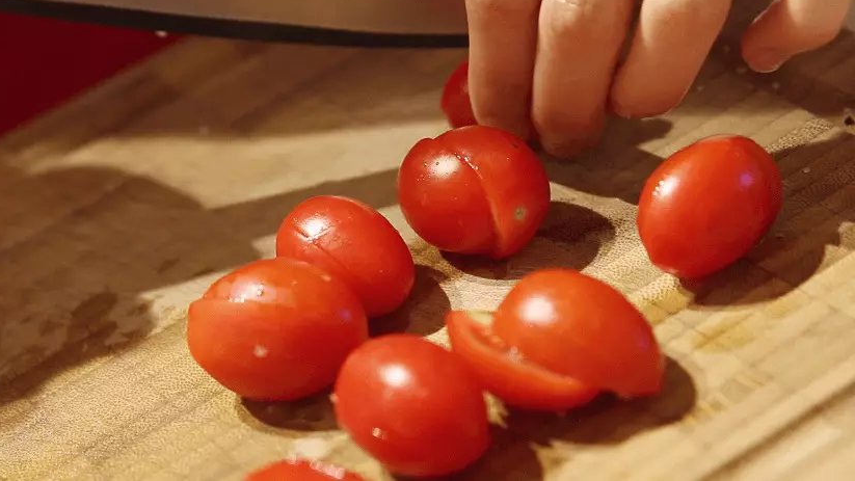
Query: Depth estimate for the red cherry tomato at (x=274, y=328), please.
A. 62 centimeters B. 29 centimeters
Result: B.
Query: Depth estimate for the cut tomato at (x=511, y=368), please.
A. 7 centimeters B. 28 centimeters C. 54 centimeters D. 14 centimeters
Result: B.
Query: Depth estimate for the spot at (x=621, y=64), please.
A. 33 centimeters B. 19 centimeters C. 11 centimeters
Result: A.
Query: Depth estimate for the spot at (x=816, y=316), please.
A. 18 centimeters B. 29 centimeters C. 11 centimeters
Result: B.
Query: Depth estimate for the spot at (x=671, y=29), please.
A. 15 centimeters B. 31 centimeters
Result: B.
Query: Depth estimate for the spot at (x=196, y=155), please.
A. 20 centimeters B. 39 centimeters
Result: B.
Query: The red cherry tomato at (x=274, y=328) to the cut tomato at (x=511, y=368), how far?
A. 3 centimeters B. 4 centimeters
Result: B.
